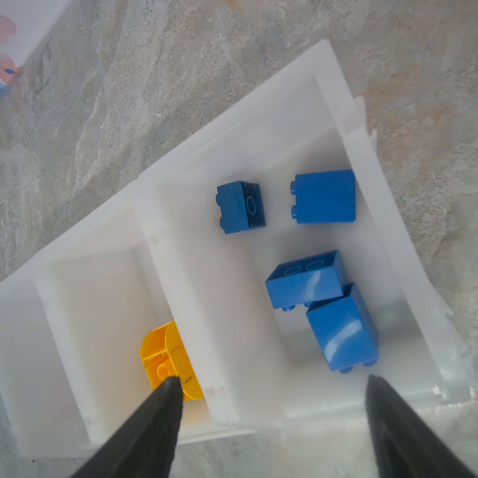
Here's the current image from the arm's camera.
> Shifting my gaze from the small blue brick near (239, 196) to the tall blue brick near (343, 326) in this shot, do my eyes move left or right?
right
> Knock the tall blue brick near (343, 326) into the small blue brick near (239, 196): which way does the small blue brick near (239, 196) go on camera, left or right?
left
